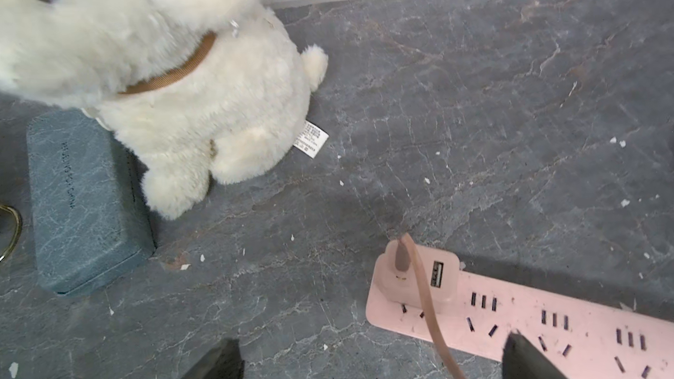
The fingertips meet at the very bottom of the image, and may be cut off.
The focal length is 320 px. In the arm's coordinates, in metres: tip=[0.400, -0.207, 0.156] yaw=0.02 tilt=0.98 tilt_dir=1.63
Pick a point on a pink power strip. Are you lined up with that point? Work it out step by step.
Pink power strip: at (585, 342)
Going straight down, the gripper lands at: (380, 363)
Error right in the picture ≈ 0.122 m
Error up in the picture ≈ 0.011 m
Picture right, in the arm's axes = (cos(yaw), sin(yaw)) = (cos(0.02), sin(0.02)) = (1.000, 0.020)
Picture up, in the arm's axes = (-sin(yaw), cos(yaw)) = (-0.020, 1.000)
Move = error right · picture right + error up · picture up = 0.122 · (1.000, 0.020) + 0.011 · (-0.020, 1.000) = (0.122, 0.013) m
Goal = tip + move = (0.400, -0.207) + (0.122, 0.013) = (0.522, -0.194) m
Length of the move = √(0.122² + 0.013²) = 0.123 m
Lined up (within 0.02 m)? 0.123 ≥ 0.02, so no
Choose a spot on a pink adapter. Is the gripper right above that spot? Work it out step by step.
Pink adapter: at (414, 275)
Going straight down, the gripper lands at: (380, 363)
Error right in the picture ≈ 0.021 m
Error up in the picture ≈ 0.038 m
Picture right, in the arm's axes = (cos(yaw), sin(yaw)) = (cos(0.02), sin(0.02)) = (1.000, 0.020)
Picture up, in the arm's axes = (-sin(yaw), cos(yaw)) = (-0.020, 1.000)
Move = error right · picture right + error up · picture up = 0.021 · (1.000, 0.020) + 0.038 · (-0.020, 1.000) = (0.020, 0.038) m
Goal = tip + move = (0.400, -0.207) + (0.020, 0.038) = (0.420, -0.169) m
Length of the move = √(0.020² + 0.038²) = 0.043 m
Lined up (within 0.02 m)? 0.043 ≥ 0.02, so no
